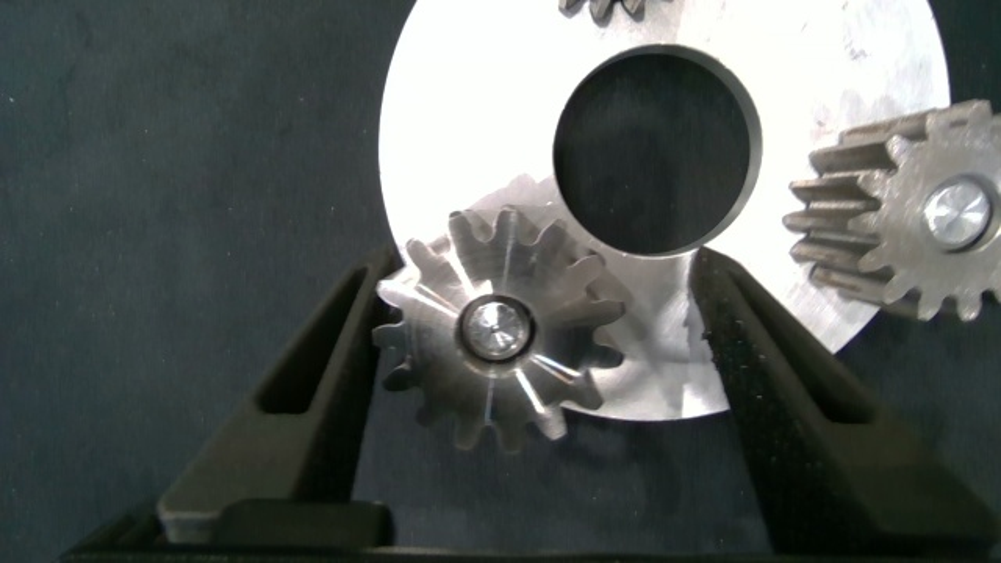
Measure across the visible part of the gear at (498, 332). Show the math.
Physical size ≈ 4.3 cm
Opposite edges: (495, 430), (502, 210)
Apparent size = √((502 − 495)² + (430 − 210)²) = 220 px
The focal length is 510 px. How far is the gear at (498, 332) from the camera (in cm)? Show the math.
Depth = focal length × physical size / apparent size = 510 × 4.3 / 220 = 10.0 cm
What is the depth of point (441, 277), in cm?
9.8
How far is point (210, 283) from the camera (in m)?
0.144
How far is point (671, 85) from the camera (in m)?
0.130
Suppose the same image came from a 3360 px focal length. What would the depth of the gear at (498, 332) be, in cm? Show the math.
Depth = focal length × physical size / apparent size = 3360 × 4.3 / 220 = 65.7 cm
